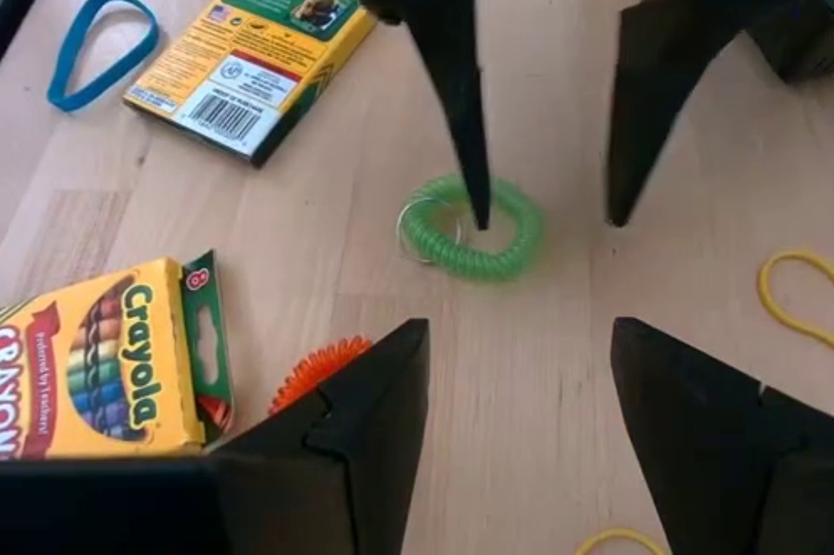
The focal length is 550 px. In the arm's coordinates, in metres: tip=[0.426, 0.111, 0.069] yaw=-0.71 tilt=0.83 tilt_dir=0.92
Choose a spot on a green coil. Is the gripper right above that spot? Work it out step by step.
Green coil: at (475, 264)
Where the gripper would land: (522, 415)
Gap right in the image ≈ -0.014 m
Gap up in the image ≈ 0.052 m
Image right, in the arm's axes = (cos(yaw), sin(yaw)) = (cos(-0.71), sin(-0.71)) = (0.758, -0.652)
Image up, in the arm's axes = (-sin(yaw), cos(yaw)) = (0.652, 0.758)
Move = gap right × image right + gap up × image up = -0.014 × (0.758, -0.652) + 0.052 × (0.652, 0.758) = (0.023, 0.049) m
New position = tip + move = (0.426, 0.111) + (0.023, 0.049) = (0.449, 0.160) m
Length of the move = √(0.023² + 0.049²) = 0.054 m
Lined up (within 0.02 m)? 0.054 ≥ 0.02, so no
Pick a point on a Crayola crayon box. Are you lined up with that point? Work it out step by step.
Crayola crayon box: at (237, 79)
Where the gripper would land: (522, 415)
Gap right in the image ≈ -0.119 m
Gap up in the image ≈ 0.139 m
Image right, in the arm's axes = (cos(yaw), sin(yaw)) = (cos(-0.71), sin(-0.71)) = (0.758, -0.652)
Image up, in the arm's axes = (-sin(yaw), cos(yaw)) = (0.652, 0.758)
Move = gap right × image right + gap up × image up = -0.119 × (0.758, -0.652) + 0.139 × (0.652, 0.758) = (0.000, 0.183) m
New position = tip + move = (0.426, 0.111) + (0.000, 0.183) = (0.426, 0.294) m
Length of the move = √(0.000² + 0.183²) = 0.183 m
Lined up (within 0.02 m)? 0.183 ≥ 0.02, so no
